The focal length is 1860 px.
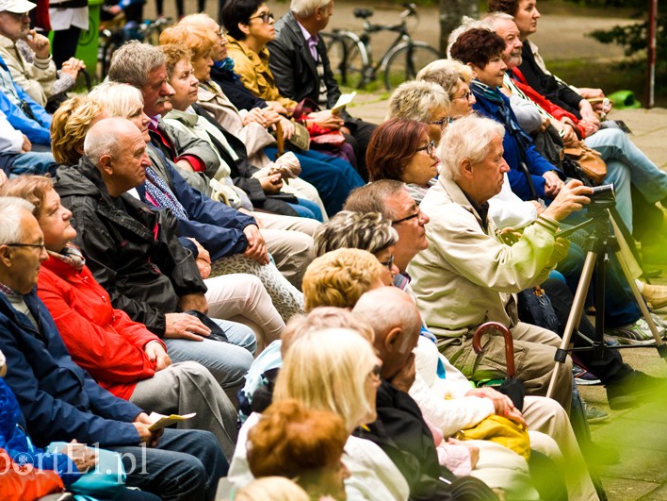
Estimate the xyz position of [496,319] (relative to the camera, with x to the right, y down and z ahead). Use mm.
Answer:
(700, 294, 7955)

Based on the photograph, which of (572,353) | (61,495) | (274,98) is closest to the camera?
(61,495)

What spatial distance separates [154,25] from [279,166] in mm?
12161

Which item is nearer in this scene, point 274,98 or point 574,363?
point 574,363

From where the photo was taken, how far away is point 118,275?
7730 mm

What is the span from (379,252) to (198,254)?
2195 millimetres

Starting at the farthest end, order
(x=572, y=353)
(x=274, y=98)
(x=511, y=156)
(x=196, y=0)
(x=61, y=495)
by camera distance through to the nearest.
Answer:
(x=196, y=0) → (x=274, y=98) → (x=511, y=156) → (x=572, y=353) → (x=61, y=495)

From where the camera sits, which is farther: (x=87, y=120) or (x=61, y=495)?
(x=87, y=120)

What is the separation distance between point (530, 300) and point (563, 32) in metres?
25.3

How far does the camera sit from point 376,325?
18.1ft

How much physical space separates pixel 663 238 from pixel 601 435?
2.14 ft

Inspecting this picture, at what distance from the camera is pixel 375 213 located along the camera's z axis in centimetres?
693

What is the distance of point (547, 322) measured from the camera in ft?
29.5

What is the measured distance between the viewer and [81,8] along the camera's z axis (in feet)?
51.1

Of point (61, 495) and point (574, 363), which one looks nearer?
point (61, 495)

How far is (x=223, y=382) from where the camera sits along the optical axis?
7.50 meters

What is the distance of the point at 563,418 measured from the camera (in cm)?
697

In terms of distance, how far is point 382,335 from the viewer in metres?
5.51

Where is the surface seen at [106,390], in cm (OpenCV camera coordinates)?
(-80, 49, 654)

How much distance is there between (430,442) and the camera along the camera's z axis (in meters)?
5.27

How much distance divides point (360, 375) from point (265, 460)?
70 centimetres

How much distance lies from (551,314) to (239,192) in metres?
2.38

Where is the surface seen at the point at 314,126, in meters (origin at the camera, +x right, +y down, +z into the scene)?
(-0.13, -0.85, 12.86)
